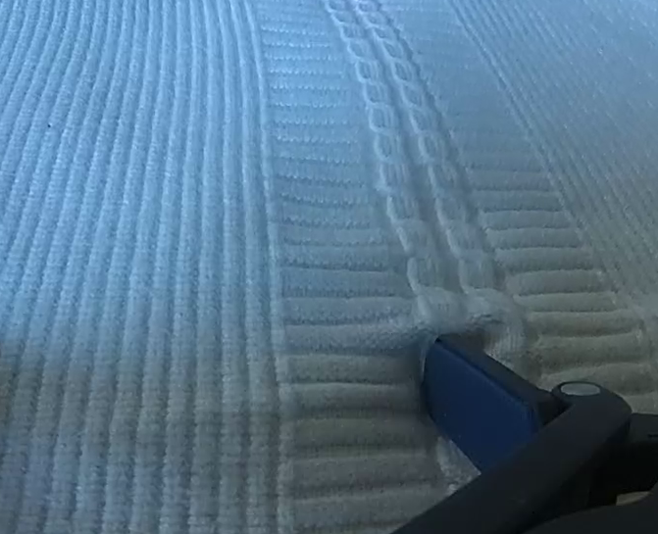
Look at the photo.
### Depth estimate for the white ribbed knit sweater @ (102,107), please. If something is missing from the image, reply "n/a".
About 20.0 cm.

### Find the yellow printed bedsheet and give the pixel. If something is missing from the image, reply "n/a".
n/a

